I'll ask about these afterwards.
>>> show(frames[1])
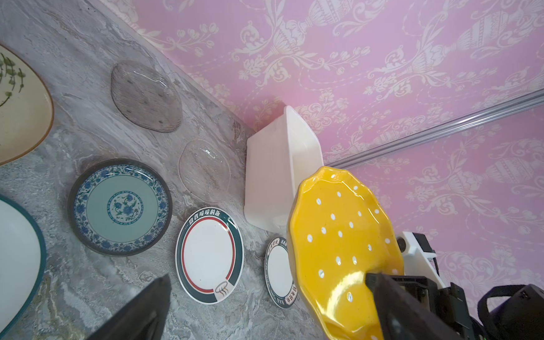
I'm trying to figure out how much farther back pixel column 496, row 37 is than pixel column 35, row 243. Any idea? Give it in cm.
Pixel column 496, row 37 sits 27.6 centimeters further back.
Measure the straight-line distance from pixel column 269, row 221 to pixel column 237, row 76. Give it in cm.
I'd say 39.7 centimeters.
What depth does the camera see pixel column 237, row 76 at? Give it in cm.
The depth is 60.7 centimeters.
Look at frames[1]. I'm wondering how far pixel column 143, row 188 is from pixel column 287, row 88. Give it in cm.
I get 46.8 centimeters.
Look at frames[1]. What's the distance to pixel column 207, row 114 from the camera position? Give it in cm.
59.4 centimeters from the camera.
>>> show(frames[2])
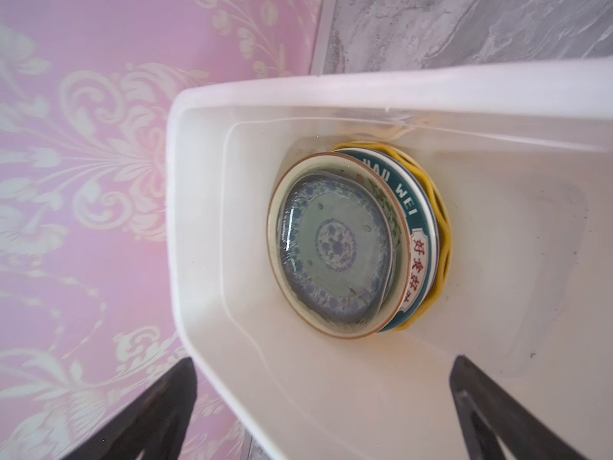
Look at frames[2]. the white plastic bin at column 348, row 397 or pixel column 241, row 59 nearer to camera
Pretty sure it's the white plastic bin at column 348, row 397.
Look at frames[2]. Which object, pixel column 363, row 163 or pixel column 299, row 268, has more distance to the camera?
Pixel column 299, row 268, by depth.
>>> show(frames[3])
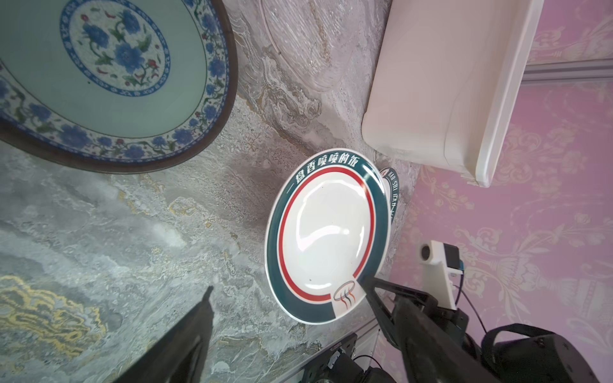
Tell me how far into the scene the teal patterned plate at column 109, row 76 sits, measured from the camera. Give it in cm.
Its depth is about 13.8 centimeters.
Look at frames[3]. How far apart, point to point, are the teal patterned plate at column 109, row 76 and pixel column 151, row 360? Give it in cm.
~15.9 centimeters
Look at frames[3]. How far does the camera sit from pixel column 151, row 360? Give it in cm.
6.3 centimeters, roughly.
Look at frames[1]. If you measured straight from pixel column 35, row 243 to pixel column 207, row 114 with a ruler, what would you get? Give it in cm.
Just about 42.2 centimeters.
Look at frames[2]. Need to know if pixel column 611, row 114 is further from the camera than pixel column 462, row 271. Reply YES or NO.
NO.
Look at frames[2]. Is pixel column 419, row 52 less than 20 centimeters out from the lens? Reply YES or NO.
NO.
